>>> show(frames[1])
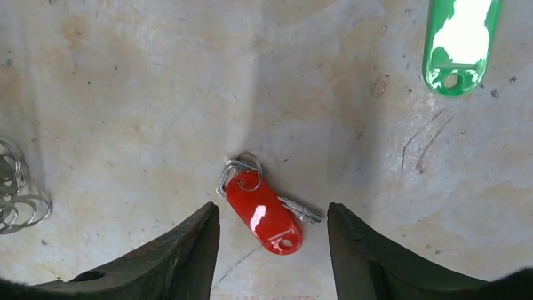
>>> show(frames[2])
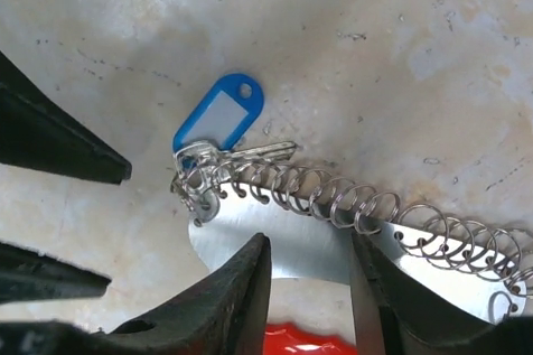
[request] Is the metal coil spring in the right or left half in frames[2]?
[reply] right
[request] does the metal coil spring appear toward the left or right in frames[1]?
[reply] left
